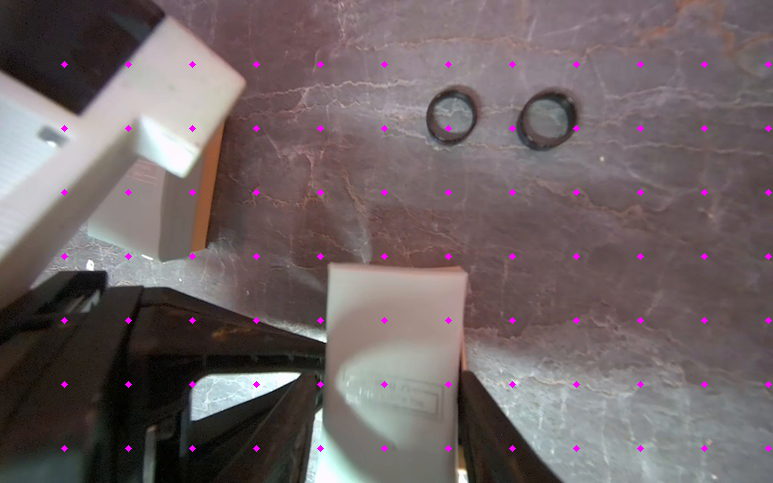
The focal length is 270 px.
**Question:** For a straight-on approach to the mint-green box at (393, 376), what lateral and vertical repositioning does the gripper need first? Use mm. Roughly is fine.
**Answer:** Move 4mm to the right and 8mm up.

